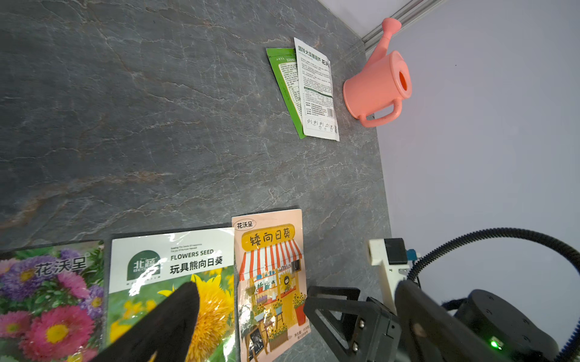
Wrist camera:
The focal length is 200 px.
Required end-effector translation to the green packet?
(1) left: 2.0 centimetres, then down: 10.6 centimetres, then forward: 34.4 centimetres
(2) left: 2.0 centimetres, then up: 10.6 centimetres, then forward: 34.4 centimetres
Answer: 2
